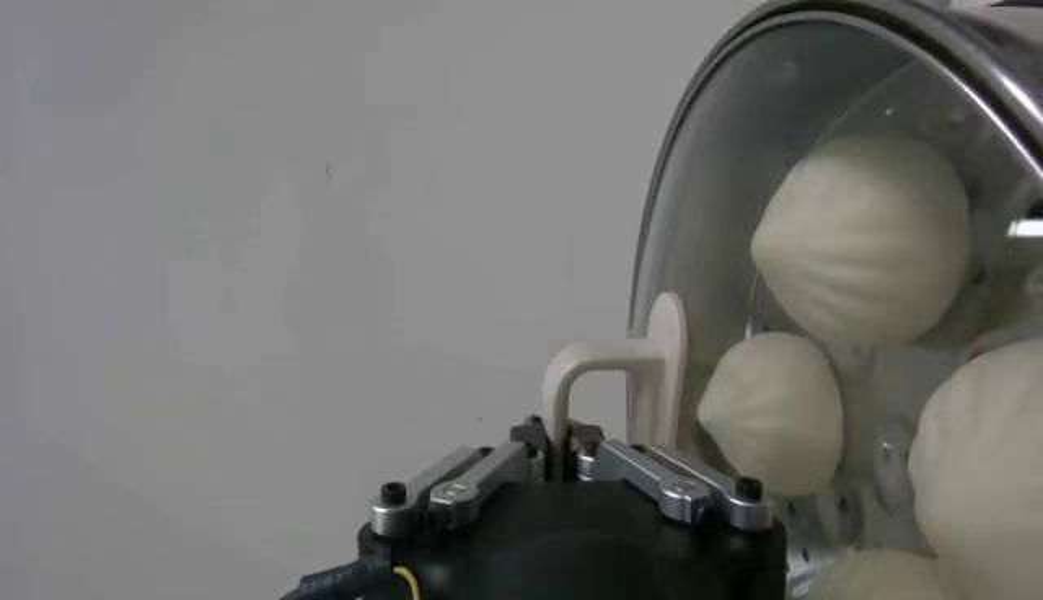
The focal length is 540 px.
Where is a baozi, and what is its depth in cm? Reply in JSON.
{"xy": [859, 237], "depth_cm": 17.9}
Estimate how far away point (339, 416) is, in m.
0.501
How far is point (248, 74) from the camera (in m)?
0.465
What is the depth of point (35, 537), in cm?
52.2
